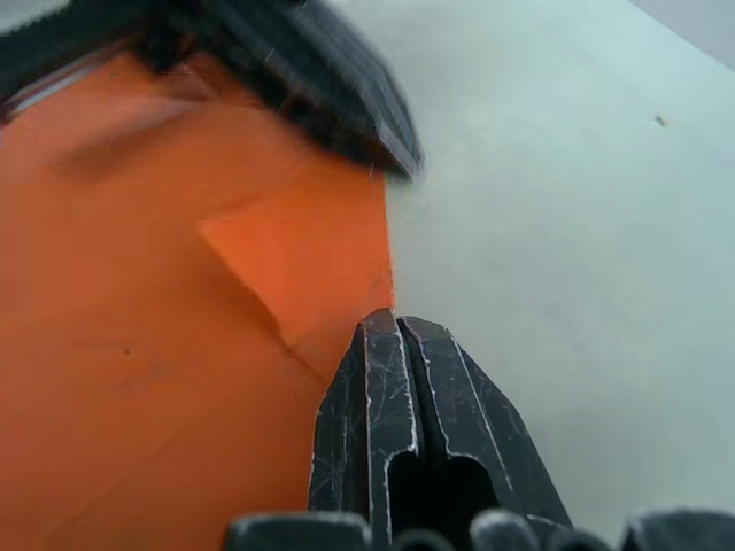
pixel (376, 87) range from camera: 0.113 metres.
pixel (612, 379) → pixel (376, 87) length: 0.089 metres.
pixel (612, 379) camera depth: 0.100 metres.
